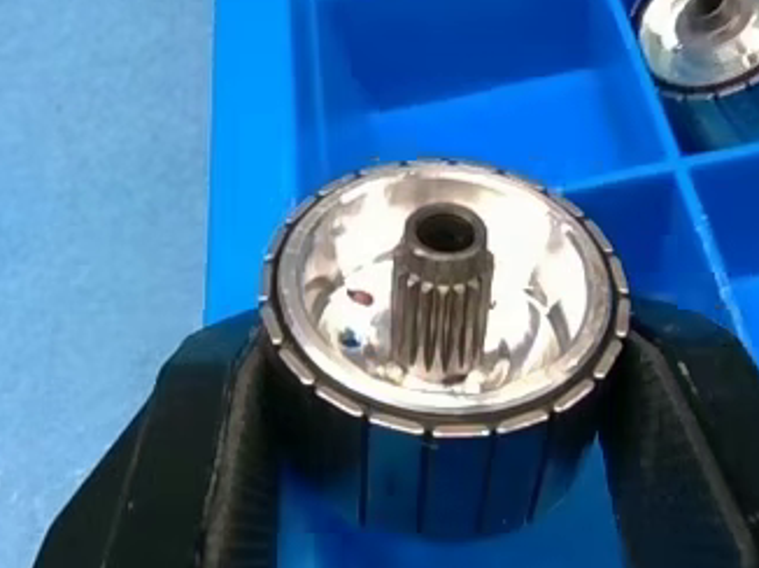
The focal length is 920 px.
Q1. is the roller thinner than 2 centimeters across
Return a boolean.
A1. False

